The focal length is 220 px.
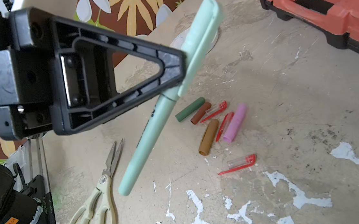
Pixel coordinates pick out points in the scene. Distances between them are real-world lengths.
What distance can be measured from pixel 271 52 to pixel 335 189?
23.2 cm

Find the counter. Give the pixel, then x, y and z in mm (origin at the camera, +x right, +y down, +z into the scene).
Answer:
(313, 140), at (158, 34, 278)

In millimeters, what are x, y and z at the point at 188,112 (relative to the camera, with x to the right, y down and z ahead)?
(13, 2, 386)

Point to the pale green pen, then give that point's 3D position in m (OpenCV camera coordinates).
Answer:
[147,140], at (-0.022, 0.018, 0.143)

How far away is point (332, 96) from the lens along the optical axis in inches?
12.00

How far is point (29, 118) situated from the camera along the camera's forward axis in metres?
0.119

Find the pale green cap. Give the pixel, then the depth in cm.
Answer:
[201, 30], 12.7 cm

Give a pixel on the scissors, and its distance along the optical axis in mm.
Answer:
[105, 186], 354 mm

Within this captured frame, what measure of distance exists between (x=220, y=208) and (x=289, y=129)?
131 mm

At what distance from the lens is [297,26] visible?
1.352ft

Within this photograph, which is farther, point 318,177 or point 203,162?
point 203,162

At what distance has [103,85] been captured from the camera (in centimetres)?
15.6

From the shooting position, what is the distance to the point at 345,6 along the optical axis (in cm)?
30.8

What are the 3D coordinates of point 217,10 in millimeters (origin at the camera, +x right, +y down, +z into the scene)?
(19, -51, 125)

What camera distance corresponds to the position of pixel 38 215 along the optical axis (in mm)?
383

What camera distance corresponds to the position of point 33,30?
113mm

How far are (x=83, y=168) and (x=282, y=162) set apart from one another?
0.361 meters

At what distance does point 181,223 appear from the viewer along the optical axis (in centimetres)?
27.6

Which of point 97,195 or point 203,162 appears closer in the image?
point 203,162

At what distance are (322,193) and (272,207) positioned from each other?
5.0 cm

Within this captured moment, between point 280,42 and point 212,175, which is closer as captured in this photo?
point 212,175
